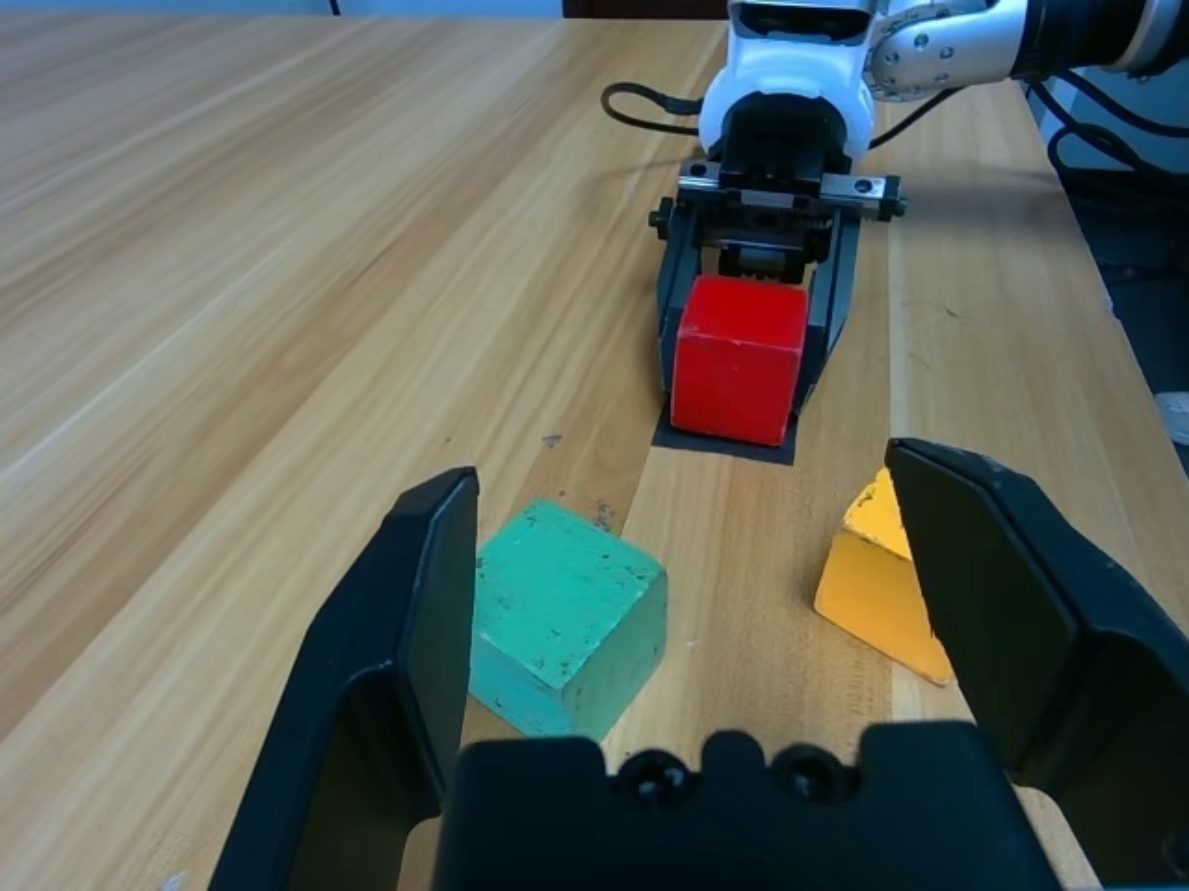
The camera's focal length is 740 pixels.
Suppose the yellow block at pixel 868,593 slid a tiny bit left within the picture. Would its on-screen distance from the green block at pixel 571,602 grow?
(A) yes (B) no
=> (B) no
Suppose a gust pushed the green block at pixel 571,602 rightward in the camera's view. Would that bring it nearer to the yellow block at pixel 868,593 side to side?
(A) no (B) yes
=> (B) yes
